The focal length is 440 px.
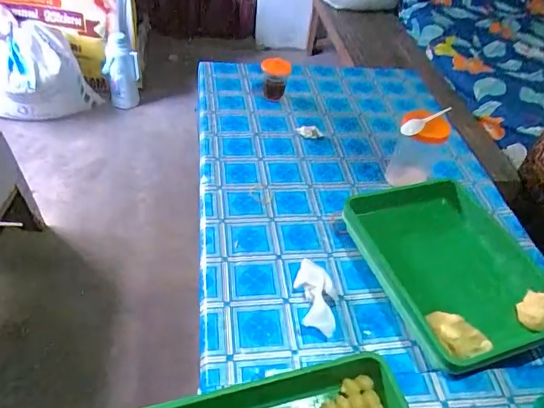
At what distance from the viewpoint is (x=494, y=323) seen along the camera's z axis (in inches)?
32.53

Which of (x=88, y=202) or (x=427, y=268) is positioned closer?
(x=427, y=268)

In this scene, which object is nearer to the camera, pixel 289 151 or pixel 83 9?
pixel 289 151

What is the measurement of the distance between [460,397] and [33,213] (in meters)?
1.557

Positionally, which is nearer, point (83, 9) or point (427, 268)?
point (427, 268)

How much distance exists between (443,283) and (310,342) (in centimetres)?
34.0

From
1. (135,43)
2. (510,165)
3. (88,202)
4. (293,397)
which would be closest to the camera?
(293,397)

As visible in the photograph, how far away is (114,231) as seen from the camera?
1.672m

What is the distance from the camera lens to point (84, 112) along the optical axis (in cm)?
208.9

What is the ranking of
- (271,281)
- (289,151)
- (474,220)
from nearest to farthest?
(271,281), (474,220), (289,151)

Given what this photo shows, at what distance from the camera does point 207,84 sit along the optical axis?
1271mm

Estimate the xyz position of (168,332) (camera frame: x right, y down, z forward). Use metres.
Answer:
(-0.375, 0.463, 1.589)

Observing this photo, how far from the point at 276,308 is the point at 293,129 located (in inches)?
19.39

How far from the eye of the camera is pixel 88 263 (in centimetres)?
164.0

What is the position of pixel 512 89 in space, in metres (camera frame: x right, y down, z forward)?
(0.905, -0.430, 1.655)

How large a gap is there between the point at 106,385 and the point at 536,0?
2.492 m

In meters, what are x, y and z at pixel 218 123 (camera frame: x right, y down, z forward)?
(-0.133, -0.200, 1.089)

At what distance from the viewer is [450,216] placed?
0.871 m

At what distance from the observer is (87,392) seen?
1511 mm

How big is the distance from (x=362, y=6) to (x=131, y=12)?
1.276 meters

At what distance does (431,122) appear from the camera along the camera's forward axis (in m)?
0.883

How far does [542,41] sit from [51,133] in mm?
2256

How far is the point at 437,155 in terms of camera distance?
1.053m
